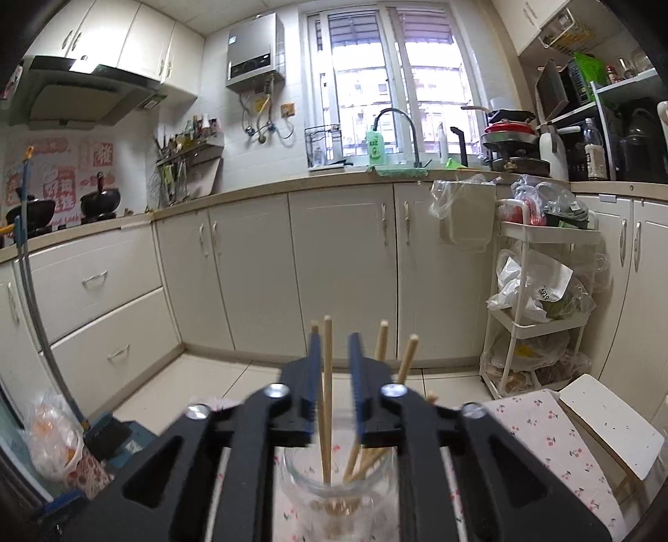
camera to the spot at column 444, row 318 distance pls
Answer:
879mm
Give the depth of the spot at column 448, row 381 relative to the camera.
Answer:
889mm
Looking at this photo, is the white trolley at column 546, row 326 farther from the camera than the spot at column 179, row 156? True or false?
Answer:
false
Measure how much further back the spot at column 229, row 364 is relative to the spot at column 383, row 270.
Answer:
259mm
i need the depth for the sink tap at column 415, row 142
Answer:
1099mm
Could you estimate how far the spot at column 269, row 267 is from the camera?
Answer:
970mm
